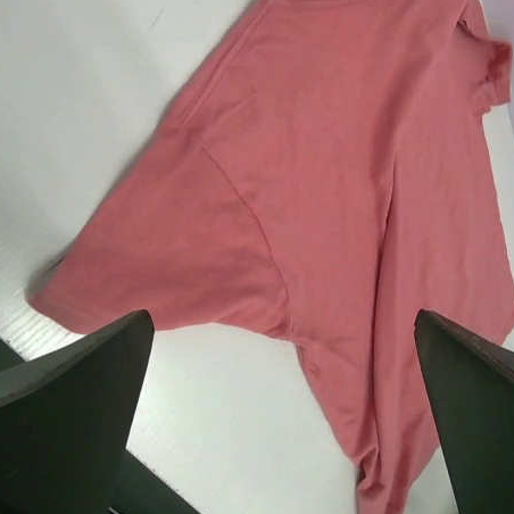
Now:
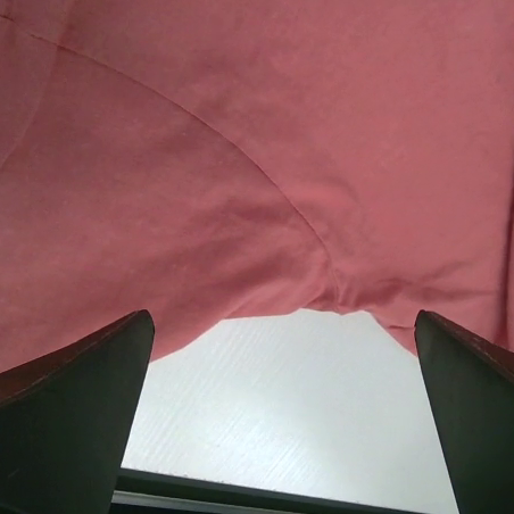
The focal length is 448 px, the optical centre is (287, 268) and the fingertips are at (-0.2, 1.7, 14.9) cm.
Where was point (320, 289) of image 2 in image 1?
[278, 320]
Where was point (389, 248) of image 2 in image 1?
[316, 306]
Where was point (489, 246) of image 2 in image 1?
[363, 331]
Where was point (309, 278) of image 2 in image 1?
[275, 308]
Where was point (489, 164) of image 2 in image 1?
[363, 277]
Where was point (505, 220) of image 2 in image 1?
[371, 316]
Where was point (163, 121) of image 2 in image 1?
[227, 194]
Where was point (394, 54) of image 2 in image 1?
[325, 202]
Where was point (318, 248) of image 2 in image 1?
[283, 289]
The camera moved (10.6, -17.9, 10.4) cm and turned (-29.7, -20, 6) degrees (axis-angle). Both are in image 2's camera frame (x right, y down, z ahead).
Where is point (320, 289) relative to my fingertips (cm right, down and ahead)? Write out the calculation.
Match in image 1: (278, 320)
Lens distortion: small
Without the rotation = (278, 320) rotated by (29.7, 20, -6) degrees = (442, 62)
Parallax in y = 62 − 289 = -227 px
Pixels from centre = 62 − 268 = -206 px
Depth = (focal length × move down − pixels from centre × move ahead) / parallax = (448 × (-17.9) − (-206) × 10.4) / (-227) = (-8019.2 − (-2142.4)) / (-227) = -5876.8 / (-227) = 25.9 cm
Right of the camera = (x − centre x) × depth / focal length = (320 − 287) × 25.9 / 448 = 1.9 cm
Down from the camera = (y − centre y) × depth / focal length = (289 − 268) × 25.9 / 448 = 1.2 cm
Offset = (right, down, depth) − fingertips = (1.9, 1.2, 25.9) − (-0.2, 1.7, 14.9) = (2.1, -0.5, 11.0) cm
Would the fingertips close on that exact spot? no
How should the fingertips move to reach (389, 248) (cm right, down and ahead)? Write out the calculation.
Match in image 1: (316, 306)
Lens distortion: small
Without the rotation = (316, 306) rotated by (29.7, 20, -6) degrees = (491, 36)
Parallax in y = 36 − 248 = -212 px
Pixels from centre = 36 − 268 = -232 px
Depth = (focal length × move down − pixels from centre × move ahead) / parallax = (448 × (-17.9) − (-232) × 10.4) / (-212) = (-8019.2 − (-2412.8)) / (-212) = -5606.4 / (-212) = 26.4 cm
Right of the camera = (x − centre x) × depth / focal length = (389 − 287) × 26.4 / 448 = 6.0 cm
Down from the camera = (y − centre y) × depth / focal length = (248 − 268) × 26.4 / 448 = -1.2 cm
Offset = (right, down, depth) − fingertips = (6.0, -1.2, 26.4) − (-0.2, 1.7, 14.9) = (6.2, -2.9, 11.5) cm
Would the fingertips close on that exact spot? no
